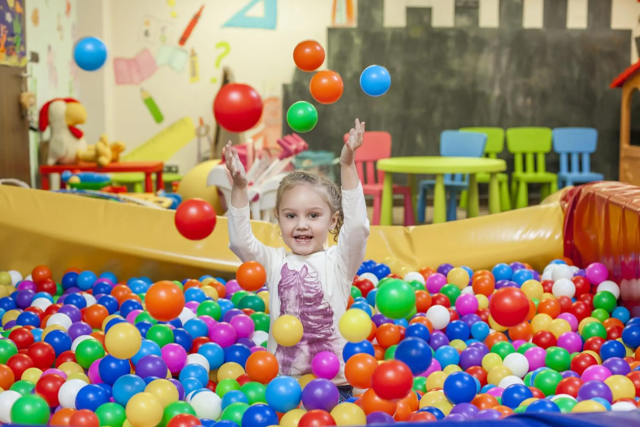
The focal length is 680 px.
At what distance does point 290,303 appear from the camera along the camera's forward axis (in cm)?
149

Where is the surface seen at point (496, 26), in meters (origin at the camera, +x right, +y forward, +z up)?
(1.37, 5.25, 1.45)

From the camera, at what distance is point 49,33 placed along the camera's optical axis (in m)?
4.27

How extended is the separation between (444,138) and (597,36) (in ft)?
5.29

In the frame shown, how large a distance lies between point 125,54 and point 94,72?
31 centimetres

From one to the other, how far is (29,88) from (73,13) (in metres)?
1.16

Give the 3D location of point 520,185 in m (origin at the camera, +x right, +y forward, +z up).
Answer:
(1.47, 4.97, 0.20)

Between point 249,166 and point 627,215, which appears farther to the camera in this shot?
point 249,166

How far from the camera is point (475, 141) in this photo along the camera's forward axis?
460cm

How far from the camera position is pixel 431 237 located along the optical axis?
2.54 meters

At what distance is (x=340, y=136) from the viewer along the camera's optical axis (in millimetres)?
5297

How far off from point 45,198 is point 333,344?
4.71 feet

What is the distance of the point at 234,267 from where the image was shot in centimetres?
238

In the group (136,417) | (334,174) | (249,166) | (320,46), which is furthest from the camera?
(334,174)

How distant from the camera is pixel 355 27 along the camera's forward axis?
5199 millimetres

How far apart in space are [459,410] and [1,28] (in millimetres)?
3103

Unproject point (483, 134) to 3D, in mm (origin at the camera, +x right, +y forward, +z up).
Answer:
(1100, 4562, 529)

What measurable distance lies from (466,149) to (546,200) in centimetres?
195

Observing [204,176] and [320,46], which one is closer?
[320,46]

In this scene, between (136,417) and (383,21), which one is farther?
(383,21)

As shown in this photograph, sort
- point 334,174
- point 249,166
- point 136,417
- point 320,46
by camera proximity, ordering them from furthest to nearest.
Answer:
point 334,174, point 249,166, point 320,46, point 136,417

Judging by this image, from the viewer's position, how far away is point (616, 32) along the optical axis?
528 cm

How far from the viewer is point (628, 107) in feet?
15.1
